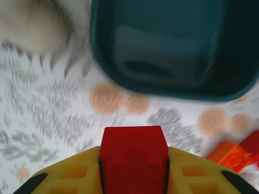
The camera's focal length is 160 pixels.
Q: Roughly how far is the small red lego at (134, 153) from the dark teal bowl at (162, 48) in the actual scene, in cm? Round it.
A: I'd say 16 cm.
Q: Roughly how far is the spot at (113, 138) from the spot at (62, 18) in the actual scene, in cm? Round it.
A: I'd say 17 cm.
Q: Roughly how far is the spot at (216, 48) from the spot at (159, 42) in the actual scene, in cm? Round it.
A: I'd say 7 cm.
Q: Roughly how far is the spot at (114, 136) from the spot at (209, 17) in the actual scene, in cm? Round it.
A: I'd say 20 cm.
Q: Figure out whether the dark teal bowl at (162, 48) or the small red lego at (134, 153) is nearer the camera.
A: Looks like the small red lego.
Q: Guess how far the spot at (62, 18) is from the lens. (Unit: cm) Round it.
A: 18 cm, roughly.
